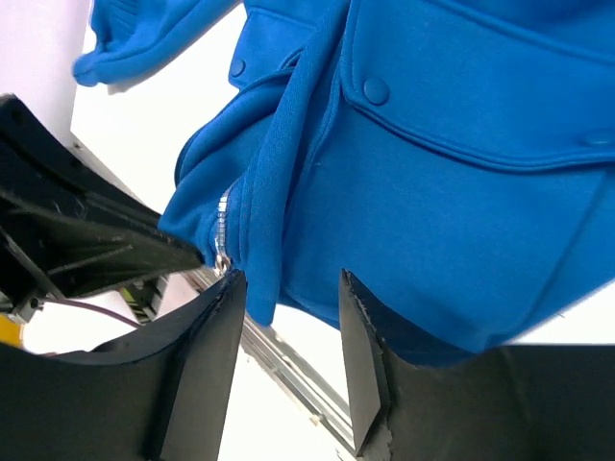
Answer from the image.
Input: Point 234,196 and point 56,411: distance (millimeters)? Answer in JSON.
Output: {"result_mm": 158}
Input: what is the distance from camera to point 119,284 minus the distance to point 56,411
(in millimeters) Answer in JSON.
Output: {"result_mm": 176}
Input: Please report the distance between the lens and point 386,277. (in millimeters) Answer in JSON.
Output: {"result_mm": 211}
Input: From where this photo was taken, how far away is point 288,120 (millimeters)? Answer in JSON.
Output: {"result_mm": 187}
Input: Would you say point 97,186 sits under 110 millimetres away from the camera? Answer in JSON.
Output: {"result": false}
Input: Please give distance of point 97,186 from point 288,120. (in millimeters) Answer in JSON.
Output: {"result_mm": 109}
